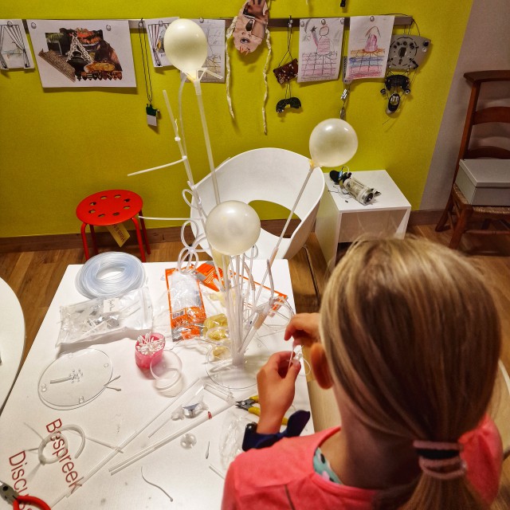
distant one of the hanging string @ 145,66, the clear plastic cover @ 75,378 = hanging string
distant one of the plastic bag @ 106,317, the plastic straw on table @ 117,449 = plastic bag
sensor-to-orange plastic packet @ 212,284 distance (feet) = 5.1
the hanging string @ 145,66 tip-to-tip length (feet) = 1.0
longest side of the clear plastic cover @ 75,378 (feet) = 0.5
